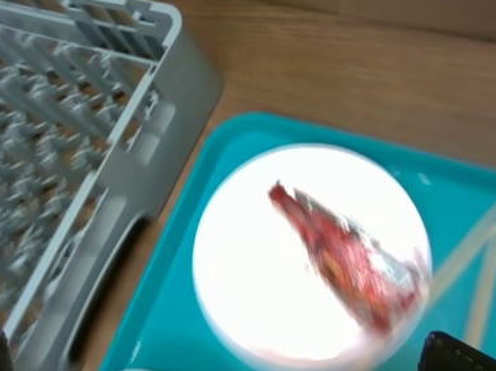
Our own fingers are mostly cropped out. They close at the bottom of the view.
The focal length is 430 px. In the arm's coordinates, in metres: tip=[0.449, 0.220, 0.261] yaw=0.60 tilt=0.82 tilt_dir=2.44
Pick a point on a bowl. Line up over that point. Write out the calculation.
Bowl: pixel (282, 323)
Where the gripper would land: (305, 355)
Error right in the image ≈ -0.017 m
Error up in the image ≈ 0.023 m
Image right, in the arm's axes = (cos(yaw), sin(yaw)) = (cos(0.60), sin(0.60)) = (0.825, 0.565)
Image up, in the arm's axes = (-sin(yaw), cos(yaw)) = (-0.565, 0.825)
Move = error right × image right + error up × image up = -0.017 × (0.825, 0.565) + 0.023 × (-0.565, 0.825) = (-0.027, 0.009) m
Target = tip + move = (0.449, 0.220) + (-0.027, 0.009) = (0.422, 0.229) m
Length of the move = √((-0.027)² + 0.009²) = 0.028 m
Lined up before moving (within 0.02 m)? 0.028 ≥ 0.02, so no
